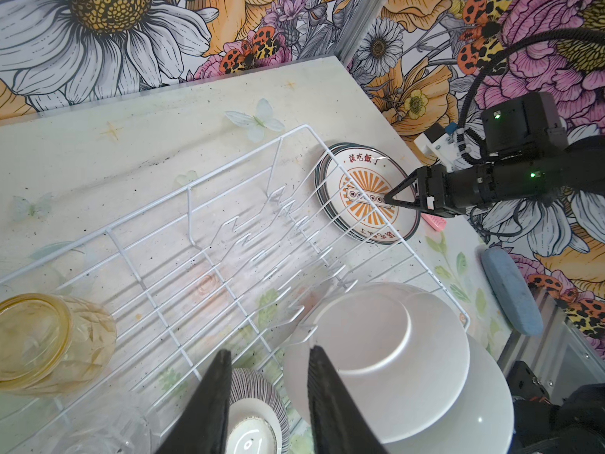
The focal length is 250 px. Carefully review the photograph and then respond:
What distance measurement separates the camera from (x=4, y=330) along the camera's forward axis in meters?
0.161

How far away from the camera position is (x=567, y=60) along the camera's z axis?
482 millimetres

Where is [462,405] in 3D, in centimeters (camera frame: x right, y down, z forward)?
(13.6, 14.4, 24.6)

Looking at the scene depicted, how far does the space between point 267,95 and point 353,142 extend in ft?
0.692

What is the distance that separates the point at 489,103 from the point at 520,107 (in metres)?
0.250

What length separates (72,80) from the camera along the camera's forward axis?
1.100 ft

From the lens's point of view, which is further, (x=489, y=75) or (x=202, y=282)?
(x=489, y=75)

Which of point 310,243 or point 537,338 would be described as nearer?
point 310,243

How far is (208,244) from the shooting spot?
36.1 centimetres

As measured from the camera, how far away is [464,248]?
0.593 meters

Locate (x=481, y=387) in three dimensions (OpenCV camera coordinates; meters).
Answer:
(0.158, 0.135, 0.256)

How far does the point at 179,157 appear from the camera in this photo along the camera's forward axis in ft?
1.282

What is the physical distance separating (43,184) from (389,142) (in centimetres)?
65.4

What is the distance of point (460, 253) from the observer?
0.583 meters

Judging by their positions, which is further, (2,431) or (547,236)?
(547,236)

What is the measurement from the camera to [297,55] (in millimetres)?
635

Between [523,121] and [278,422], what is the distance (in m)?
0.451

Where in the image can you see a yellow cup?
[35, 341]
